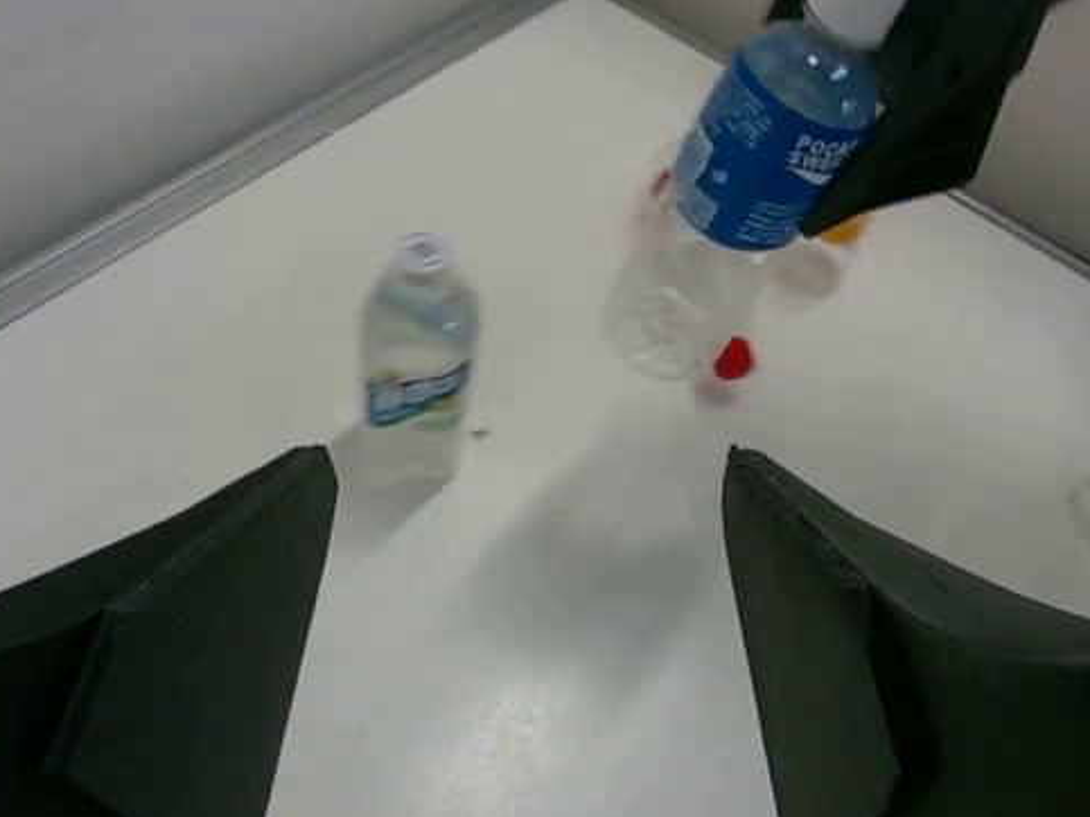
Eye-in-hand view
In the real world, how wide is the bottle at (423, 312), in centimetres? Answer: 6.1 cm
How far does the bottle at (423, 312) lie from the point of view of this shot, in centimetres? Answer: 46.2 cm
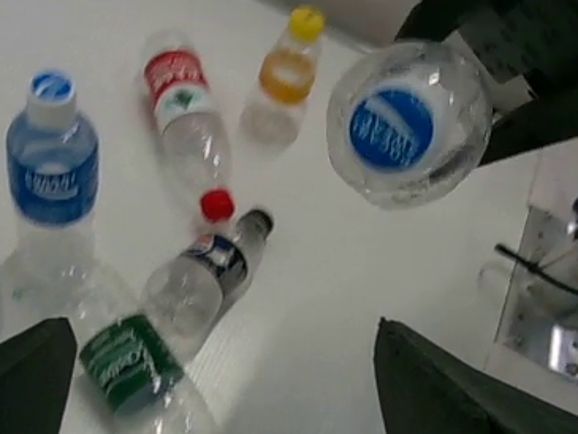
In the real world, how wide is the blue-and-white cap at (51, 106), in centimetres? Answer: 2.9 cm
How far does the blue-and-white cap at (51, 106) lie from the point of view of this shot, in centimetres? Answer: 38.2 cm
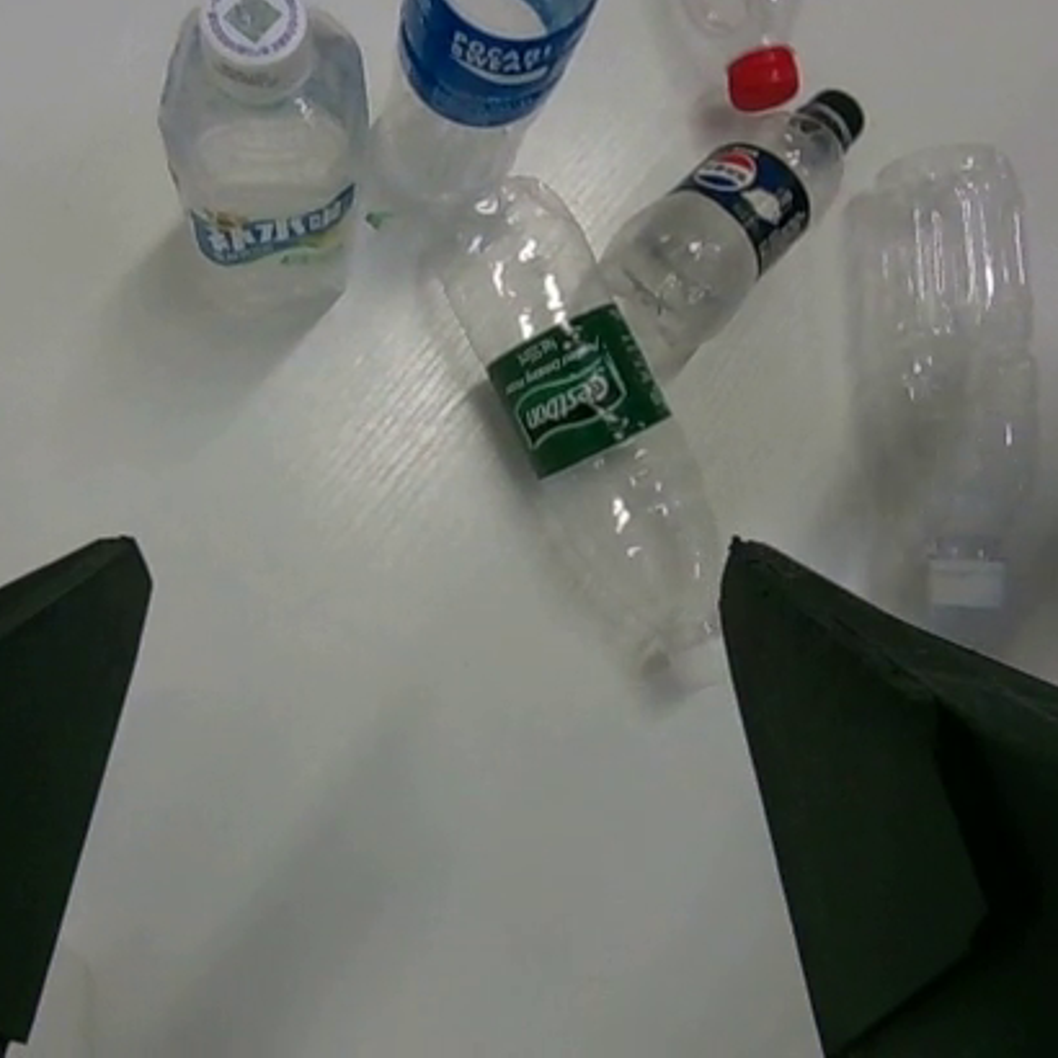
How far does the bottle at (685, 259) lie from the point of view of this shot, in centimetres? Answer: 42.5 cm
